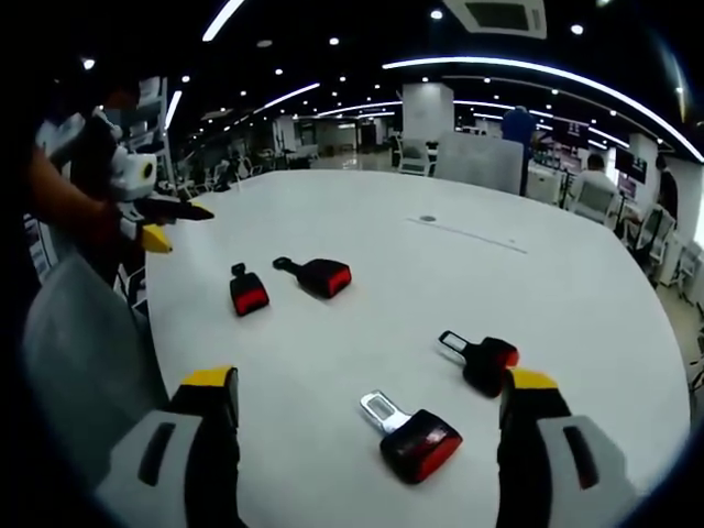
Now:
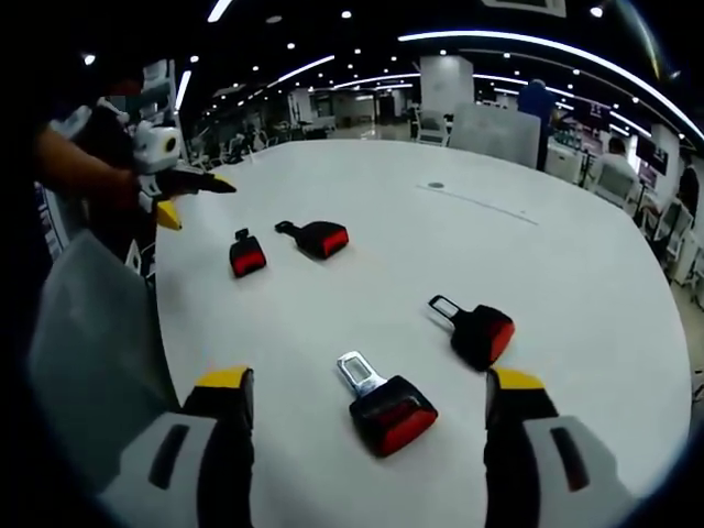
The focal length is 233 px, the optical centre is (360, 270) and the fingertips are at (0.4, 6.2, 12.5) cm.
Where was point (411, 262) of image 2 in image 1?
[415, 299]
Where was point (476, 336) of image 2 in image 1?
[486, 366]
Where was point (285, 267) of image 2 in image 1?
[288, 306]
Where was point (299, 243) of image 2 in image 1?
[301, 281]
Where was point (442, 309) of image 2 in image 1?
[452, 344]
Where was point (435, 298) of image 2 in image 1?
[444, 334]
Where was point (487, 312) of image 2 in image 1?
[494, 344]
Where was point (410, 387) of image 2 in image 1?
[436, 419]
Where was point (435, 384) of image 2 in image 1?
[453, 413]
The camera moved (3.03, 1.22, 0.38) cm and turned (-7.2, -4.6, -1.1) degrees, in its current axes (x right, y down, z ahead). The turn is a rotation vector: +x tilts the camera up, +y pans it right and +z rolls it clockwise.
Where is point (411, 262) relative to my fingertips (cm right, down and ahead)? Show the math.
In image 1: (415, 299)
Lens distortion: small
With the camera's turn undone = (415, 299) rotated by (7.2, 4.6, 1.1) degrees = (434, 271)
Shift in x = 434 - 411 = 23 px
Pixels from centre = 434 - 360 = 74 px
Depth = (focal length × move right - pixels from centre × move ahead) / shift = (233 × 3.03 - 74 × 0.38) / 23 = (705.99 - 28.12) / 23 = 677.87 / 23 = 29.5 cm
Right of the camera ≈ 6.7 cm
Down from the camera ≈ -1.1 cm
Offset = (right, down, depth) - fingertips = (6.7, -1.1, 29.5) - (0.4, 6.2, 12.5) = (6.3, -7.3, 17.0) cm
Between the fingers? no
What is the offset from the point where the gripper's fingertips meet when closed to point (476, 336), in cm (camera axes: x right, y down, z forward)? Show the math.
In image 1: (486, 366)
Lens distortion: too large to triangulate
Depth by eye ≈ 16.5 cm
Right of the camera ≈ 9.4 cm
Down from the camera ≈ 5.3 cm
Offset = (right, down, depth) - fingertips = (9.4, 5.3, 16.5) - (0.4, 6.2, 12.5) = (9.0, -0.9, 4.0) cm
Between the fingers? no
